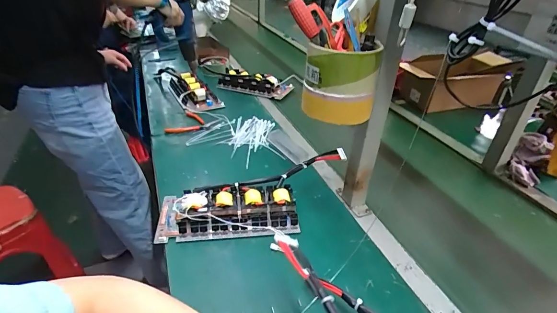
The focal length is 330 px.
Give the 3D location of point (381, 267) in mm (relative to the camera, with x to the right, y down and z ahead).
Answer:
(189, 204, 598)

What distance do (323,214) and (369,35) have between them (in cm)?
36.4

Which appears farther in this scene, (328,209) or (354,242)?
(328,209)

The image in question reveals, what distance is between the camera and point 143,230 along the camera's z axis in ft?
3.733

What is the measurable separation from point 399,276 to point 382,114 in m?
0.297

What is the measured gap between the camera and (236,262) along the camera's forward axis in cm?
61.6

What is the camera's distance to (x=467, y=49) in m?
0.356

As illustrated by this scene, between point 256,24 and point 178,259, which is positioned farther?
point 256,24

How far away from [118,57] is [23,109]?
13.00 inches

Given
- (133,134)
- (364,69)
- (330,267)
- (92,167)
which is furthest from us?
(133,134)

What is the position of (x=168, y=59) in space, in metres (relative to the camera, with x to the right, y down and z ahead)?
(-0.478, -0.422, 1.411)

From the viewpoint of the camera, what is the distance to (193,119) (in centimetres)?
102.6

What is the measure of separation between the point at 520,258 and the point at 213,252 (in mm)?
605

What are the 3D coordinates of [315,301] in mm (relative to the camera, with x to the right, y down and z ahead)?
(61, 239, 537)

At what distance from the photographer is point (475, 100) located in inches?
47.02

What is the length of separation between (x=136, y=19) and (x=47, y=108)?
755mm

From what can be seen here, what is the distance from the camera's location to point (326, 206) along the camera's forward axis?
71.5 cm

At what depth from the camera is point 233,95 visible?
1.248m

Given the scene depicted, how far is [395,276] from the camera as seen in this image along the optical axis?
0.587 m

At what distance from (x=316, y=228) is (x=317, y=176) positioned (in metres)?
0.157

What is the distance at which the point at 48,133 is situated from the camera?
927 mm

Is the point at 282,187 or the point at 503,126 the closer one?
the point at 282,187

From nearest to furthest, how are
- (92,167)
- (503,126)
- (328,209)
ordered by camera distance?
(328,209) < (503,126) < (92,167)
